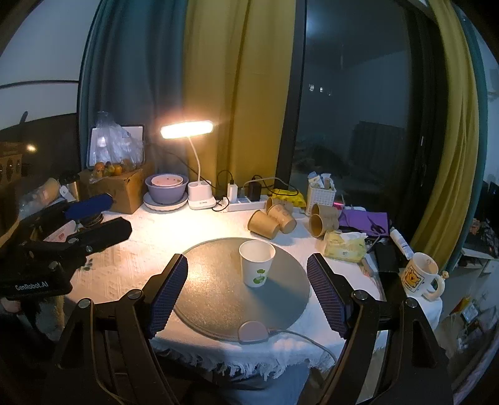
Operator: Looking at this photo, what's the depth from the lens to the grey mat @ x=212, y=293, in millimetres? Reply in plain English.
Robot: Measured from the camera, the grey mat @ x=212, y=293 is 358 millimetres away.
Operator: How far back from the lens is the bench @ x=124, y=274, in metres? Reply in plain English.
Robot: The bench @ x=124, y=274 appears at a camera distance of 0.353 metres.
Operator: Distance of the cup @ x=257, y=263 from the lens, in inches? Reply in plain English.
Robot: The camera sees the cup @ x=257, y=263 at a depth of 13.5 inches.
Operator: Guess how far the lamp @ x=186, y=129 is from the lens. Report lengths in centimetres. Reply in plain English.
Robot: The lamp @ x=186, y=129 appears at a camera distance of 50.5 centimetres.
